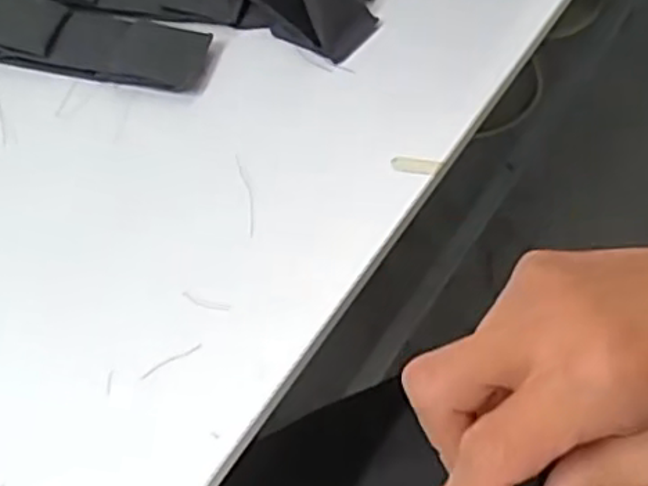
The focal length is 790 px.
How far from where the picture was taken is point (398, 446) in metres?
0.508

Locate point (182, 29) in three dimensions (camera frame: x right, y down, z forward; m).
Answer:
(-0.091, -0.136, 0.494)

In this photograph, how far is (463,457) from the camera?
0.220 m

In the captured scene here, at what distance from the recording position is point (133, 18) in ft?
1.653

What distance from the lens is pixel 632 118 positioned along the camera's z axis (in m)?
1.481

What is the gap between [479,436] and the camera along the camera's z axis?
21.6 centimetres

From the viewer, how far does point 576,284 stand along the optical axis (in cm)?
23.7

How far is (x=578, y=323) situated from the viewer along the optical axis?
22.1 cm

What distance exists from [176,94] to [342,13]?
0.379 ft

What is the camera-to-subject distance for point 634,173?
1.503 metres

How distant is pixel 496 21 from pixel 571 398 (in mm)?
359

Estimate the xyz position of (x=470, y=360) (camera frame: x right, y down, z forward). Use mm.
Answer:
(40, 32, 224)

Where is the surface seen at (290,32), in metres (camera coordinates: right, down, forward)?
(-0.022, -0.134, 0.494)

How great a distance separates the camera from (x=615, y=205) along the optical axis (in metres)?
1.497
